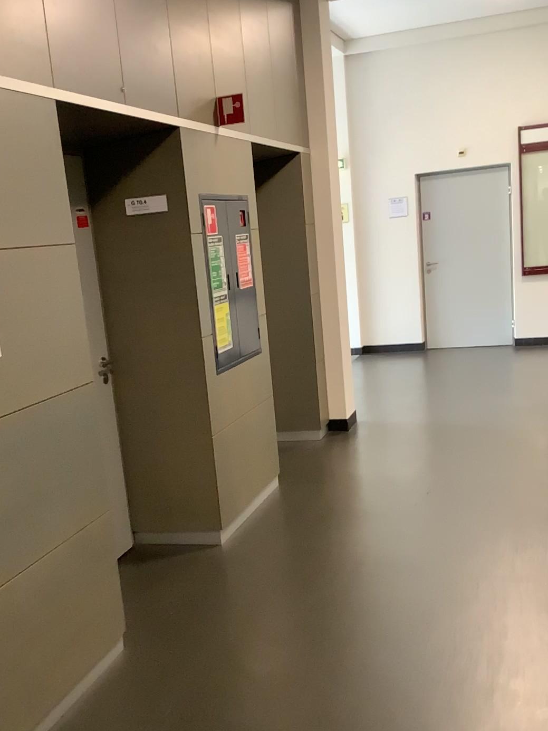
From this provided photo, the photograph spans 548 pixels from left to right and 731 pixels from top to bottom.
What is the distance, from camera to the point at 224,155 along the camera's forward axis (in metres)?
4.63

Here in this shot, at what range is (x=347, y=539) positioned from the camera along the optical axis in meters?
4.24

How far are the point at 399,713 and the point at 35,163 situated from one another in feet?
7.11

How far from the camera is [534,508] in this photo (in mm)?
4478

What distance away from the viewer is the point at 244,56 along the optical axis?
5030 mm

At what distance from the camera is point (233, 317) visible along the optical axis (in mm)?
4730

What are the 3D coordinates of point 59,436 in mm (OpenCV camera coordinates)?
(-754, 250, 2915)

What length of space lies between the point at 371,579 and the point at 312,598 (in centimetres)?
31

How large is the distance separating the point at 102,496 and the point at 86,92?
1518 mm

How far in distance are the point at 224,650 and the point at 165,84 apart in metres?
2.49

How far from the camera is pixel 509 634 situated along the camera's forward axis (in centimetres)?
314

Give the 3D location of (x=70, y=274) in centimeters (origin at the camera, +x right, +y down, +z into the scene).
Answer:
(-74, -33, 304)

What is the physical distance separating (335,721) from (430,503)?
6.99 feet

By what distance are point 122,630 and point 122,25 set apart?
2.46 m

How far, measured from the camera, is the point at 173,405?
422 centimetres

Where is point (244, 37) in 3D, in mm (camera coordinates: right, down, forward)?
(-173, -1925, 5023)

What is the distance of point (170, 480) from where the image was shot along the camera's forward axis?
4298 mm

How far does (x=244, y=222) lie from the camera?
4.96 metres
